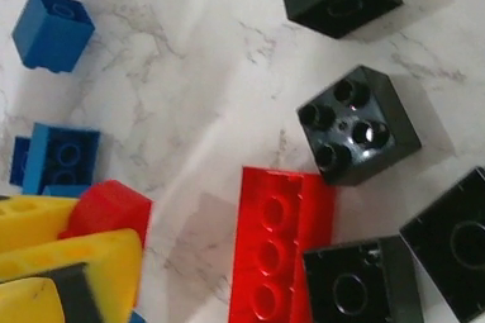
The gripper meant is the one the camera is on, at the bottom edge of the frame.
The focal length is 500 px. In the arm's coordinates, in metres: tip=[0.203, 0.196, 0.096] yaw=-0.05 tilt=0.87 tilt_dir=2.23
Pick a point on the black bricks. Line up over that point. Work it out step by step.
Black bricks: at (357, 126)
Spot straight below the gripper: (441, 275)
Error right in the picture ≈ -0.026 m
Error up in the picture ≈ 0.046 m
Picture right, in the arm's axes = (cos(yaw), sin(yaw)) = (cos(-0.05), sin(-0.05)) = (0.999, -0.050)
Picture up, in the arm's axes = (-sin(yaw), cos(yaw)) = (0.050, 0.999)
Move = error right · picture right + error up · picture up = -0.026 · (0.999, -0.050) + 0.046 · (0.050, 0.999) = (-0.024, 0.047) m
Target = tip + move = (0.203, 0.196) + (-0.024, 0.047) = (0.179, 0.243) m
Distance to move = √((-0.024)² + 0.047²) = 0.053 m
Lined up before moving (within 0.02 m)? 0.053 ≥ 0.02, so no
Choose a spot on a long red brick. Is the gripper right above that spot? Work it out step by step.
Long red brick: at (280, 256)
Spot straight below the gripper: (441, 275)
Error right in the picture ≈ -0.061 m
Error up in the picture ≈ 0.002 m
Picture right, in the arm's axes = (cos(yaw), sin(yaw)) = (cos(-0.05), sin(-0.05)) = (0.999, -0.050)
Picture up, in the arm's axes = (-sin(yaw), cos(yaw)) = (0.050, 0.999)
Move = error right · picture right + error up · picture up = -0.061 · (0.999, -0.050) + 0.002 · (0.050, 0.999) = (-0.061, 0.005) m
Target = tip + move = (0.203, 0.196) + (-0.061, 0.005) = (0.142, 0.201) m
Distance to move = √((-0.061)² + 0.005²) = 0.061 m
Lined up (within 0.02 m)? 0.061 ≥ 0.02, so no
